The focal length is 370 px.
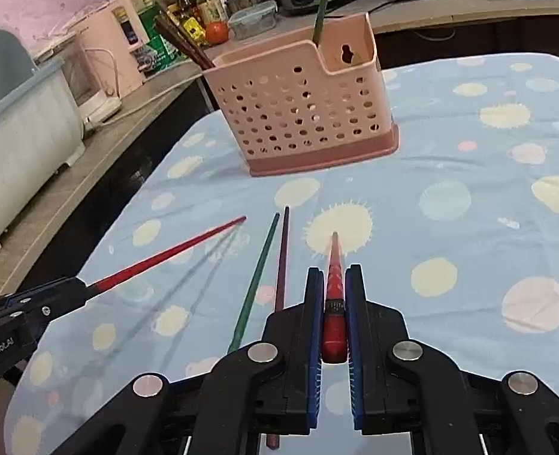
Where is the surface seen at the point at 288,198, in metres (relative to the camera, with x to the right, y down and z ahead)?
(0.009, -0.030, 0.395)

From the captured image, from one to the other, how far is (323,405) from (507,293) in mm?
144

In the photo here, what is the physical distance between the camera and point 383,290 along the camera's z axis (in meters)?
0.268

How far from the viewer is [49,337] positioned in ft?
1.244

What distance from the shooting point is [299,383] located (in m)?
0.076

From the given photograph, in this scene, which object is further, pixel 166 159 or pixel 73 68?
pixel 73 68

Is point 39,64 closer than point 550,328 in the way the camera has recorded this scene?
No

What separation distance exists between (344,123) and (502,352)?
27.3cm

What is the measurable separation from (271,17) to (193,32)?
12.58 inches

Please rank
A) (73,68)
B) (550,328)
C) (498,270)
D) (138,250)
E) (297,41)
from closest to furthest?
(550,328)
(498,270)
(297,41)
(138,250)
(73,68)

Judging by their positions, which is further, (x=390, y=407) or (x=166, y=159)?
(x=166, y=159)

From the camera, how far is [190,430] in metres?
0.072

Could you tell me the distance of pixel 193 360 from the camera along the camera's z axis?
0.288 m

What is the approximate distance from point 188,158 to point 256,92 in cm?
24.0

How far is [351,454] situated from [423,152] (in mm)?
296

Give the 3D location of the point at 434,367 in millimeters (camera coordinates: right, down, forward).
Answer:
(32, 31, 71)

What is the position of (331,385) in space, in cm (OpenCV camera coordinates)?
(3.1, 10.5, 23.0)

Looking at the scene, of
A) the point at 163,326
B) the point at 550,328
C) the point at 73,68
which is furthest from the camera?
the point at 73,68

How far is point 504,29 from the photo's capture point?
0.671 meters

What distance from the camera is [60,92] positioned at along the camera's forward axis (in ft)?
1.754

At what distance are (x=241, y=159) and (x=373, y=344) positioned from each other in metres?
0.445

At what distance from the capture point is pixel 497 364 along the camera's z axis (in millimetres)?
189

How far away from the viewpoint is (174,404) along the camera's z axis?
0.074 meters
